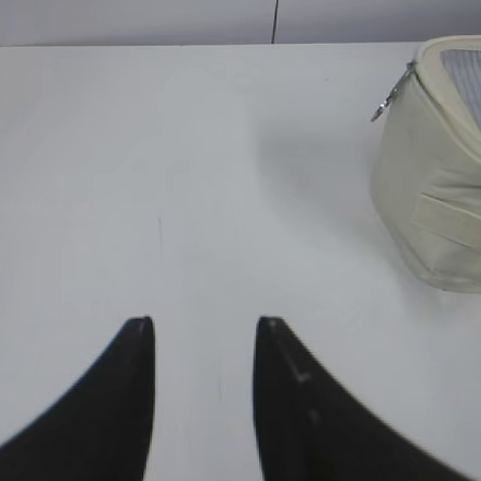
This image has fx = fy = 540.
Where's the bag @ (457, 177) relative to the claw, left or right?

right

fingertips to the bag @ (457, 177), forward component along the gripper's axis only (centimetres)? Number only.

25.1

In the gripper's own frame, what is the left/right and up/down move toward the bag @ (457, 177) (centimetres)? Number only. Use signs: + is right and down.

(17.5, 3.6)

